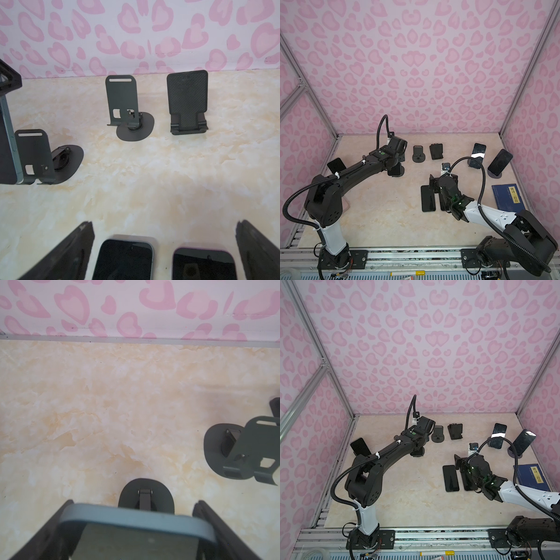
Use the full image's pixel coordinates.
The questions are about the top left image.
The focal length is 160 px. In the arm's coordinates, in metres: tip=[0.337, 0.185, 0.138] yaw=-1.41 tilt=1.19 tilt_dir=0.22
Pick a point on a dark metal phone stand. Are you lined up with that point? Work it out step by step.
Dark metal phone stand: pixel (35, 155)
Spot straight below the gripper: (176, 258)
Gap right in the image ≈ -0.207 m
Gap up in the image ≈ 0.123 m
Image right, in the arm's axes = (cos(yaw), sin(yaw)) = (cos(-1.41), sin(-1.41)) = (0.160, -0.987)
Image up, in the arm's axes = (-sin(yaw), cos(yaw)) = (0.987, 0.160)
Move = gap right * image right + gap up * image up = -0.207 * (0.160, -0.987) + 0.123 * (0.987, 0.160) = (0.088, 0.224) m
Target = tip + move = (0.337, 0.185) + (0.088, 0.224) = (0.425, 0.409) m
Length of the move = sqrt(0.088^2 + 0.224^2) = 0.241 m
Lined up (within 0.02 m)? 0.241 >= 0.02, so no
